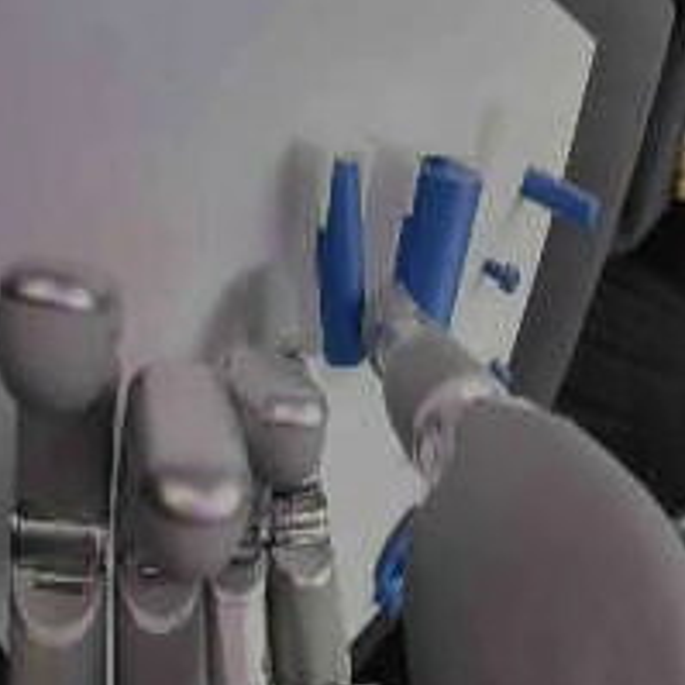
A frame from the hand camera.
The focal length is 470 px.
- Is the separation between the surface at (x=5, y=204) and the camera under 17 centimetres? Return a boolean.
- true
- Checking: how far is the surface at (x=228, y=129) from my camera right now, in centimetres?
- It's roughly 11 centimetres from the lens.
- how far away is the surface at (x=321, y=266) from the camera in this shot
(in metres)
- Its depth is about 0.13 metres.
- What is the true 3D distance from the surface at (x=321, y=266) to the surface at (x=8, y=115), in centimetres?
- The distance is about 9 centimetres.
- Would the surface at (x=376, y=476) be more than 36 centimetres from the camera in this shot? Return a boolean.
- false
